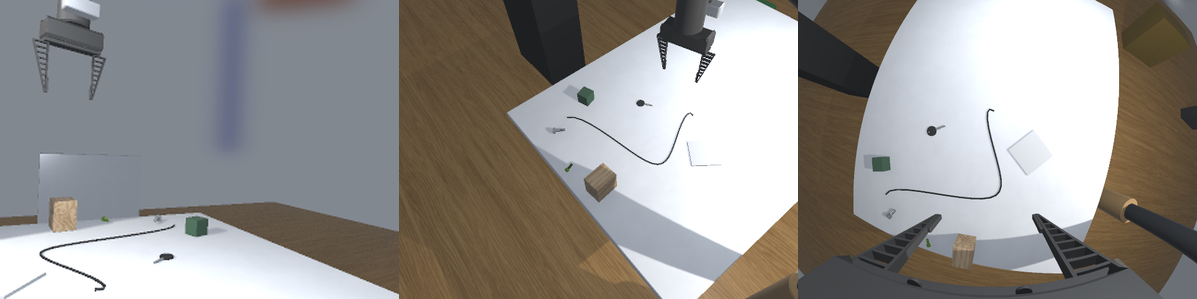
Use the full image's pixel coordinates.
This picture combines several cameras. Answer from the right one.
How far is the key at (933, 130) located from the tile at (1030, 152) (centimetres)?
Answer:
approx. 25.8 cm
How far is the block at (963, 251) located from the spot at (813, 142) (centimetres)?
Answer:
approx. 247.2 cm
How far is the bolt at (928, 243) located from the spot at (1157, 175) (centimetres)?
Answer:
approx. 226.6 cm
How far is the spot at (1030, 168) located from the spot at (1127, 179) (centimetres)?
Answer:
approx. 151.0 cm
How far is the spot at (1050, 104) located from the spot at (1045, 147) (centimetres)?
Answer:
approx. 11.8 cm
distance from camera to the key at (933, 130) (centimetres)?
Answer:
approx. 41.3 cm
